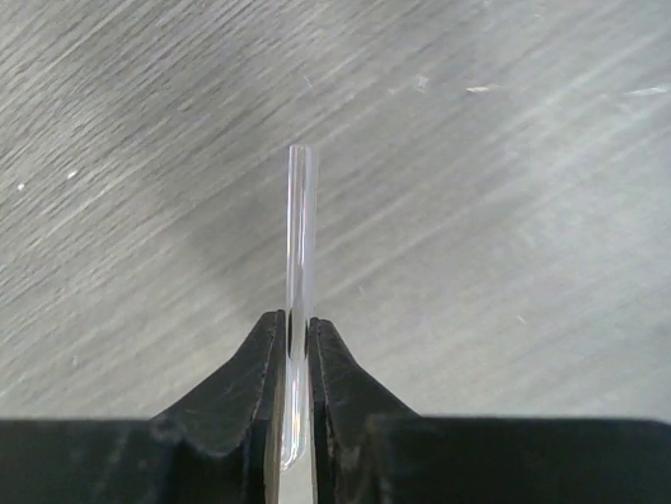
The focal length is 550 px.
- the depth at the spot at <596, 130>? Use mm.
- 175 millimetres from the camera.
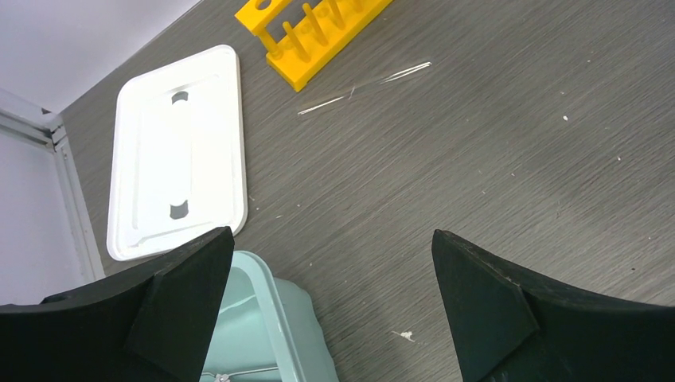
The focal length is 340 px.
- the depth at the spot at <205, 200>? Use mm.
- 453 millimetres from the camera.
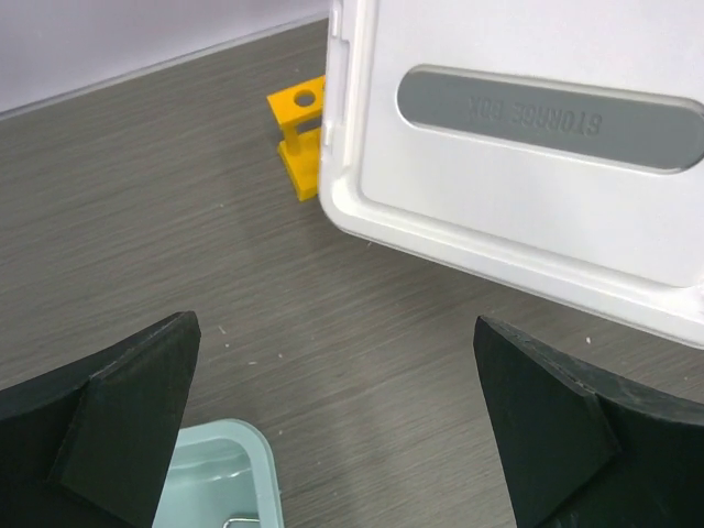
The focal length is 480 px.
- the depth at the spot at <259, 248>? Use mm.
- 518 millimetres from the camera.
